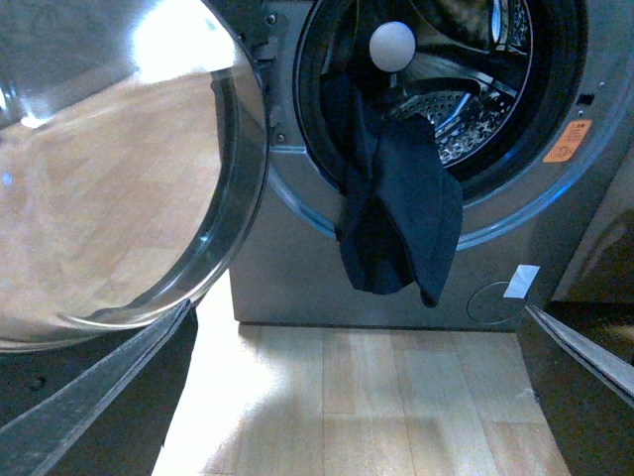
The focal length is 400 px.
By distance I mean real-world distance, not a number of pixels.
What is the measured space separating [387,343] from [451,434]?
0.641ft

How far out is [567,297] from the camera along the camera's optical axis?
2.427ft

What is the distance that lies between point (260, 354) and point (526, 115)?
615 millimetres

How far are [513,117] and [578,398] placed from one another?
2.126 ft

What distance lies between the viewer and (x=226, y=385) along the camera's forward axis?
0.71 meters

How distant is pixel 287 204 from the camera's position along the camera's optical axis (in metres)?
0.64

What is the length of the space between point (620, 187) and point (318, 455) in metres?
0.66

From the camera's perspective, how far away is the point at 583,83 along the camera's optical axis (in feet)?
1.76

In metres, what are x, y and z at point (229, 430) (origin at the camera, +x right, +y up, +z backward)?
(-0.148, -0.318, -0.670)

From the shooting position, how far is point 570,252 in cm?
69.5

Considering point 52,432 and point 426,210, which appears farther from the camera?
point 426,210

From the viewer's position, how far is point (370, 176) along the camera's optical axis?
2.042ft

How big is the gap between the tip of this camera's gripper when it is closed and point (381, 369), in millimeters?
709

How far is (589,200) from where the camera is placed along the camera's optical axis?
63.5 cm

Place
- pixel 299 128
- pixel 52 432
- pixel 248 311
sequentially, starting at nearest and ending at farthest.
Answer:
pixel 52 432
pixel 299 128
pixel 248 311

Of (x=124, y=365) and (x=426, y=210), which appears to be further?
(x=426, y=210)

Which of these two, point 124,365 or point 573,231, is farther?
point 573,231

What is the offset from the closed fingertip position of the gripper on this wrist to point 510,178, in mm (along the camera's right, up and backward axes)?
(304, 123, -535)

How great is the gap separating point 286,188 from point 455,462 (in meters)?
0.55

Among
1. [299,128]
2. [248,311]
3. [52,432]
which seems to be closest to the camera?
[52,432]

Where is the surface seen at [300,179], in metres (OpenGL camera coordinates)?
(-0.024, 0.099, -0.614)

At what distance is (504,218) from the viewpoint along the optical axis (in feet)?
2.20

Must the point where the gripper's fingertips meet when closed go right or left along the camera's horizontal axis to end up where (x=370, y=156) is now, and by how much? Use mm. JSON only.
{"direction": "right", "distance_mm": 76}

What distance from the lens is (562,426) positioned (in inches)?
3.34

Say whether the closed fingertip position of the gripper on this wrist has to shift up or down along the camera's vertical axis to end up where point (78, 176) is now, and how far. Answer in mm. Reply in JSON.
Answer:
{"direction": "up", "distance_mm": 71}

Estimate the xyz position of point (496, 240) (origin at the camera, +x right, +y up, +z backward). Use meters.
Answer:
(0.310, 0.006, -0.678)

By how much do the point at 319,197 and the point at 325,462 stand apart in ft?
1.45
